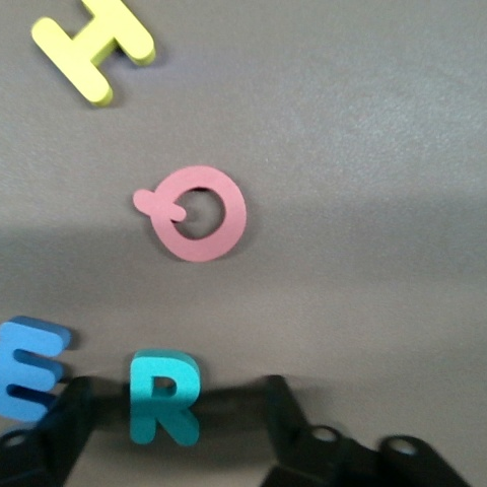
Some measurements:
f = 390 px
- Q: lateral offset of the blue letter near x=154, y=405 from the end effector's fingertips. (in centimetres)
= left: 0.8
